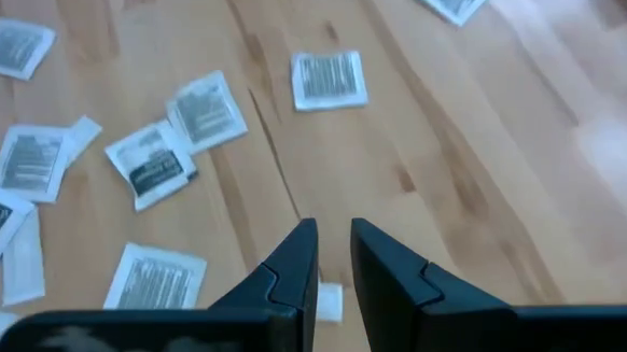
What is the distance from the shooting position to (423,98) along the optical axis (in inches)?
10.99

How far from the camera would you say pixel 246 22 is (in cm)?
30.0

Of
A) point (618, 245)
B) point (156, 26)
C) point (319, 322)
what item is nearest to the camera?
point (319, 322)

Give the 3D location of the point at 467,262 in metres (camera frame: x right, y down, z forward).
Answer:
(0.104, 0.058, 0.237)

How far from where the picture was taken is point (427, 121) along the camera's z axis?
272 millimetres

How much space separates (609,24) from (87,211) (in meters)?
0.45

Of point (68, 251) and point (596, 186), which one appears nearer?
point (68, 251)

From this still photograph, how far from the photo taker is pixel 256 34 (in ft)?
0.97

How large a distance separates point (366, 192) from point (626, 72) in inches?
9.64

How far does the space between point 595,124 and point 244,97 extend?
27.6cm

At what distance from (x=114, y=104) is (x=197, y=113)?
67 millimetres

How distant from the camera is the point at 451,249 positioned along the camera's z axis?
0.786ft

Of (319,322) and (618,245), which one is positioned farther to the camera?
(618,245)

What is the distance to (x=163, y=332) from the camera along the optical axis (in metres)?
0.03

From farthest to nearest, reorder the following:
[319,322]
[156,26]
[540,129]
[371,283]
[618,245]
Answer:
1. [156,26]
2. [540,129]
3. [618,245]
4. [319,322]
5. [371,283]

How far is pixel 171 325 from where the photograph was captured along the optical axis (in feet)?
0.11

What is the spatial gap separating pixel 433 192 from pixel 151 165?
0.671 ft

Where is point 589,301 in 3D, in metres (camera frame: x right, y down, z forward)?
(0.182, 0.083, 0.230)

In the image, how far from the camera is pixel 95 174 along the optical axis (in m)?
0.25

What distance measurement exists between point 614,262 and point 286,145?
0.24 meters

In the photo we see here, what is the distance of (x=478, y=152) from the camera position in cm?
26.5

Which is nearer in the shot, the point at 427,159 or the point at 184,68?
the point at 427,159

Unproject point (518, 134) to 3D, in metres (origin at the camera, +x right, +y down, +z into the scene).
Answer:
(0.158, -0.032, 0.270)
